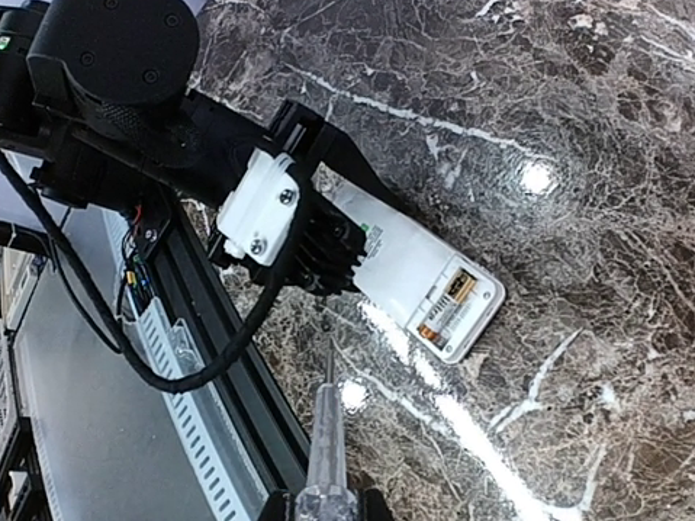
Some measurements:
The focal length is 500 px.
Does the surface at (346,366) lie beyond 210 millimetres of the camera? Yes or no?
Yes
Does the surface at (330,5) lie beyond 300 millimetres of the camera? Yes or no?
Yes
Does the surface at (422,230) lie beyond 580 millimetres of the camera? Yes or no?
No
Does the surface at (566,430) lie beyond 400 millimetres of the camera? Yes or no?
No
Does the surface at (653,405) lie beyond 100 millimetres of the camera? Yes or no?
Yes
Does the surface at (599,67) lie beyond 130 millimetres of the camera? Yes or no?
Yes
